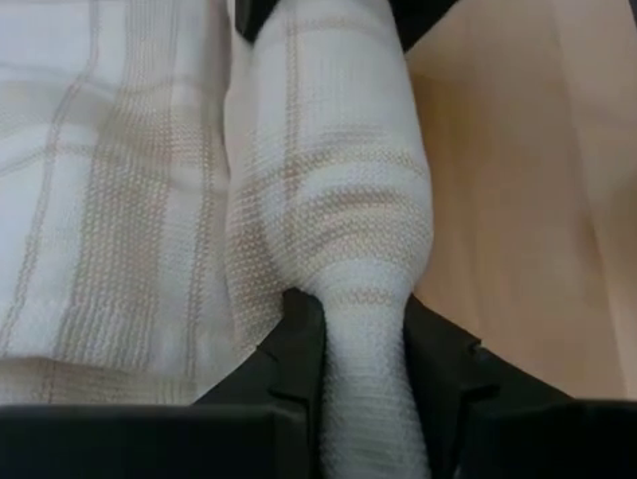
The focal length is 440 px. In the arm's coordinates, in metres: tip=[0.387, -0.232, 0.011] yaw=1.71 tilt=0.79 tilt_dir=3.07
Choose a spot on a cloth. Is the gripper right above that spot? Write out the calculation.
Cloth: at (339, 197)
Where the gripper would land: (350, 317)
Offset right in the image ≈ -0.008 m
Offset up in the image ≈ 0.020 m
Image right, in the arm's axes = (cos(yaw), sin(yaw)) = (cos(1.71), sin(1.71)) = (-0.139, 0.990)
Image up, in the arm's axes = (-sin(yaw), cos(yaw)) = (-0.990, -0.139)
Move = offset right × image right + offset up × image up = -0.008 × (-0.139, 0.990) + 0.020 × (-0.990, -0.139) = (-0.019, -0.011) m
Goal = tip + move = (0.387, -0.232) + (-0.019, -0.011) = (0.368, -0.243) m
Length of the move = √((-0.019)² + (-0.011)²) = 0.022 m
Lined up (within 0.02 m)? 0.022 ≥ 0.02, so no
